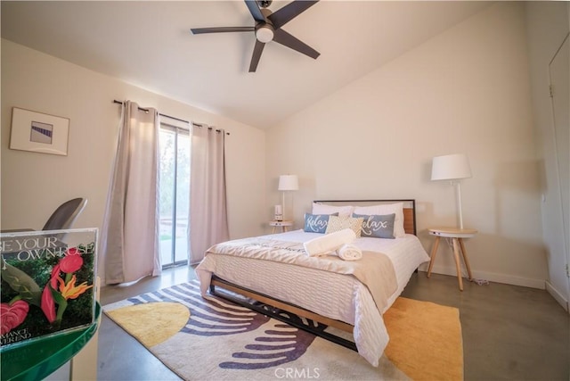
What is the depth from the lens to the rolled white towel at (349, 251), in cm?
178.1
